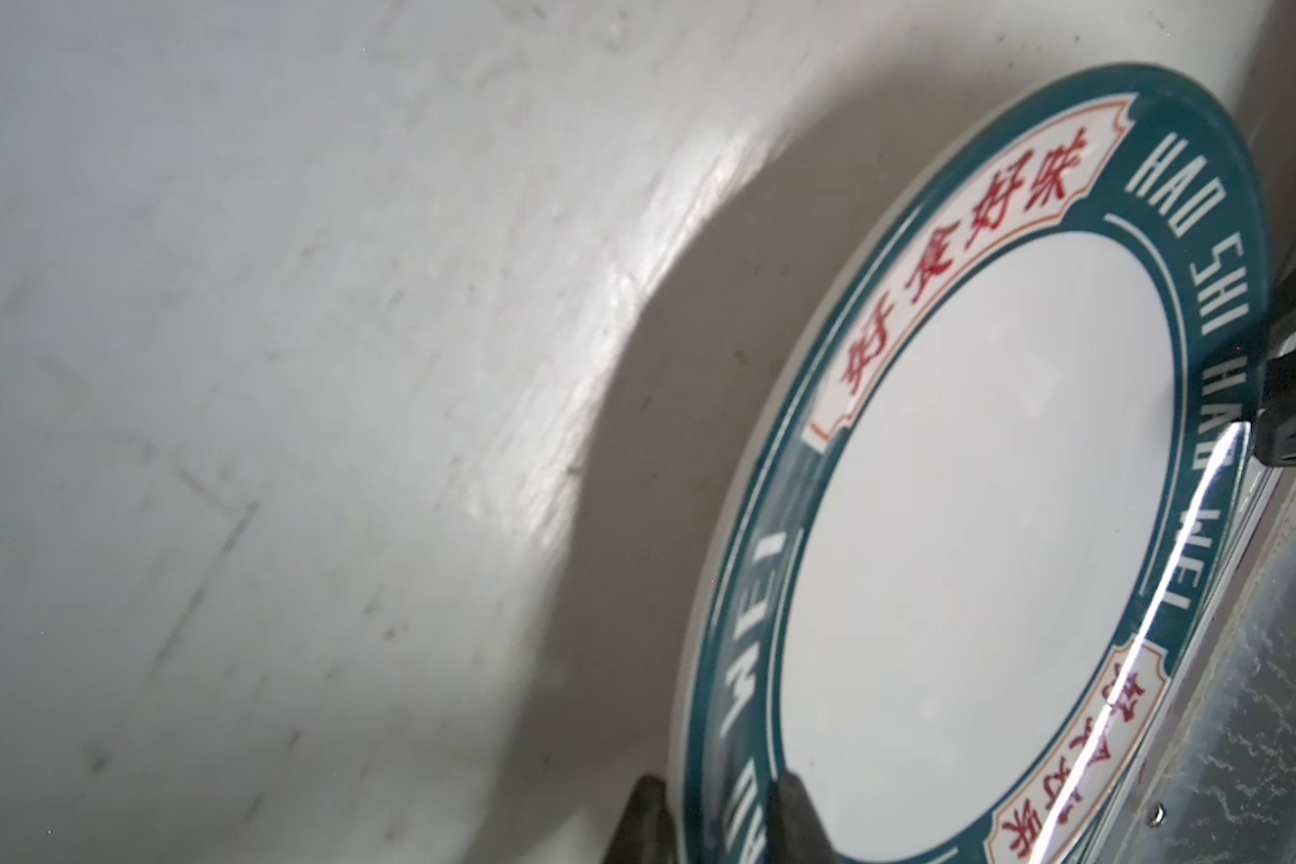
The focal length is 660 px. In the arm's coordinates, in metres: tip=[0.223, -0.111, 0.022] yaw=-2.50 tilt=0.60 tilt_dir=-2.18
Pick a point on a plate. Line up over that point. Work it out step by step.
Plate: at (974, 523)
Going straight down, the gripper lands at: (713, 808)
Offset right in the picture ~ 0.065 m
Offset up in the picture ~ 0.023 m
Picture right, in the arm's axes = (cos(yaw), sin(yaw)) = (cos(-2.50), sin(-2.50)) = (-0.801, -0.598)
Picture up, in the arm's axes = (-sin(yaw), cos(yaw)) = (0.598, -0.801)
Move = offset right * picture right + offset up * picture up = 0.065 * (-0.801, -0.598) + 0.023 * (0.598, -0.801) = (-0.038, -0.057) m
New position = tip + move = (0.223, -0.111) + (-0.038, -0.057) = (0.185, -0.168) m
Length of the move = sqrt((-0.038)**2 + (-0.057)**2) = 0.069 m
Lined up already (within 0.02 m)? 0.069 >= 0.02, so no
